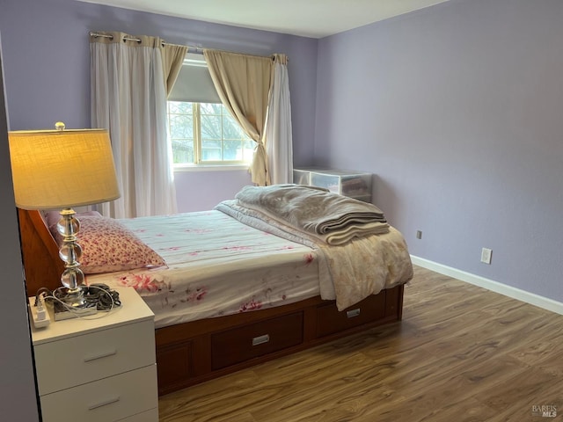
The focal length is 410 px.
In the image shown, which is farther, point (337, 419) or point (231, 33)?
point (231, 33)

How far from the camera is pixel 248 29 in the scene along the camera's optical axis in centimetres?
456

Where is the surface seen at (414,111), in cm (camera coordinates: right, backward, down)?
(130, -396, -97)

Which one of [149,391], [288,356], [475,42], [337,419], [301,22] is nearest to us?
[149,391]

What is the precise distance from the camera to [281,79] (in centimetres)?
480

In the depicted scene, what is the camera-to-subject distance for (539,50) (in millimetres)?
2977

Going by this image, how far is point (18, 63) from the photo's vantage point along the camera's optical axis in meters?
3.53

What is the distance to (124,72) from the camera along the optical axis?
3.88 metres

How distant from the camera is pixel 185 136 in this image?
14.9 feet

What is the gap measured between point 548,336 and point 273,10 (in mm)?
3532

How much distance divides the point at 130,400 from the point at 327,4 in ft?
11.5

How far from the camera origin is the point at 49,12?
358cm

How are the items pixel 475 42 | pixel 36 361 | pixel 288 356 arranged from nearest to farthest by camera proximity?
1. pixel 36 361
2. pixel 288 356
3. pixel 475 42

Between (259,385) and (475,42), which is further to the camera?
(475,42)

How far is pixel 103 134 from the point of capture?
1.50 metres

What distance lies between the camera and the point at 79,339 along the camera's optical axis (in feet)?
4.63

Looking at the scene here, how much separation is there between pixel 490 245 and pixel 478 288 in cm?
39

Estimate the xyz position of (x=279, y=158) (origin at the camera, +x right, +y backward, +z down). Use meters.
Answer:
(-0.03, -4.89, -0.63)

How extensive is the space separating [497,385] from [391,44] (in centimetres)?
329

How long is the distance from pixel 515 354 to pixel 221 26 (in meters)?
4.02

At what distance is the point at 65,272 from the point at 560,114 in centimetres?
325

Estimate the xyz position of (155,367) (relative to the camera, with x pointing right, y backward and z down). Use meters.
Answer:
(-0.49, -1.58, 0.61)

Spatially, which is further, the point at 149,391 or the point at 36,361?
the point at 149,391
